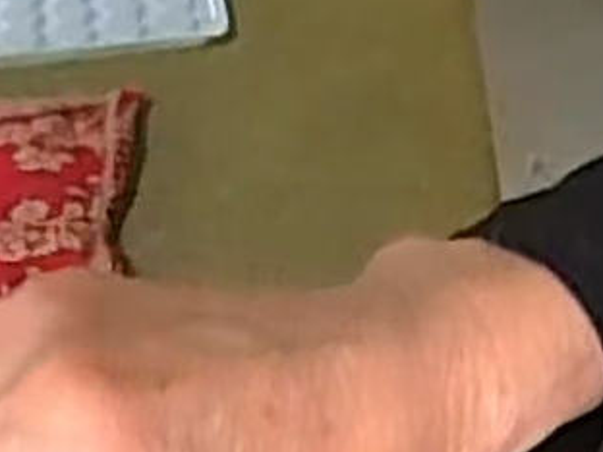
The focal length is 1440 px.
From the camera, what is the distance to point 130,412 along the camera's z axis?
23.5 cm

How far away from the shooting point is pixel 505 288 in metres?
0.276

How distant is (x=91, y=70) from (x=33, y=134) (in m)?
0.053

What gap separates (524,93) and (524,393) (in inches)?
45.36

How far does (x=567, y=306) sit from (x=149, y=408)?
0.084m

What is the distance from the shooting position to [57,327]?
245mm

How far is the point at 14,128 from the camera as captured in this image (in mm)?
388

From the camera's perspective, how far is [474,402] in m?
0.264

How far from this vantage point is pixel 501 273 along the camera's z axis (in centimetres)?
28.1

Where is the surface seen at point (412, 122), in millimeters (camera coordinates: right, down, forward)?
(32, -30, 426)

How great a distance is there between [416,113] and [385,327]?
0.561ft

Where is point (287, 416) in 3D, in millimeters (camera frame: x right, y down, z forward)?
(-3, 33, 248)

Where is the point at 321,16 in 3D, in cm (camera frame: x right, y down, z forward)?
(0.6, -6.5, 45.2)

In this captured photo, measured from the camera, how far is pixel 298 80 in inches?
17.17

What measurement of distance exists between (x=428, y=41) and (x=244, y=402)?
0.223 metres

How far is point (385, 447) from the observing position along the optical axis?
254mm

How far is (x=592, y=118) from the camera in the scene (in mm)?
1395
